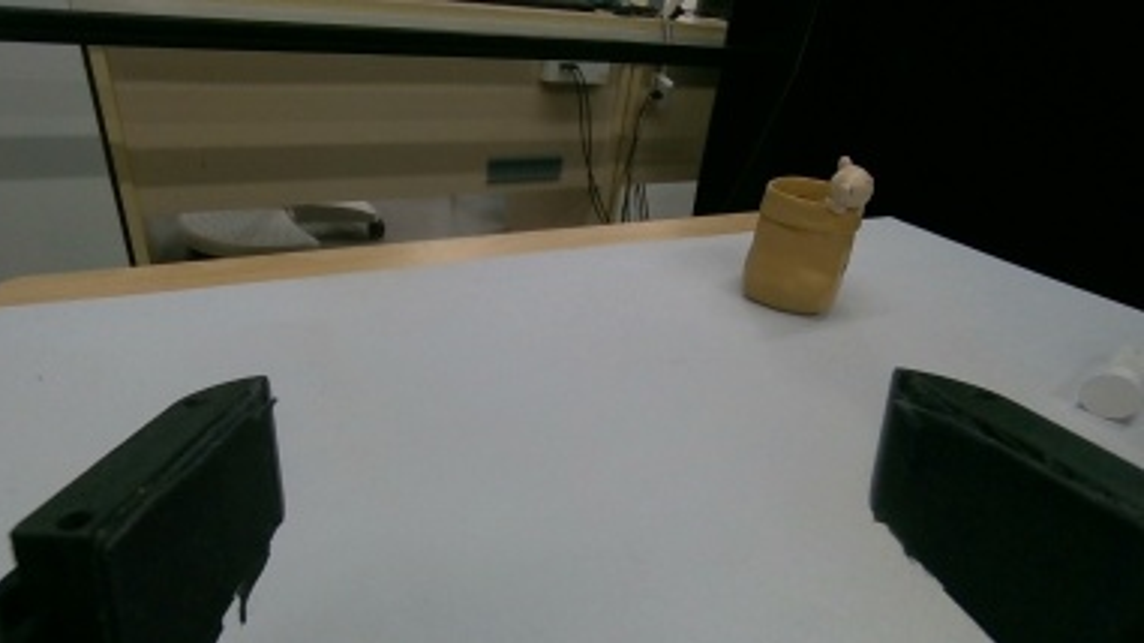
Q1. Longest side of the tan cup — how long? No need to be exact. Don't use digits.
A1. one hundred millimetres

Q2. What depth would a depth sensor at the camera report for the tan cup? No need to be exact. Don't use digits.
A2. four hundred thirty-eight millimetres

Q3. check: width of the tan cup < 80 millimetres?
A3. yep

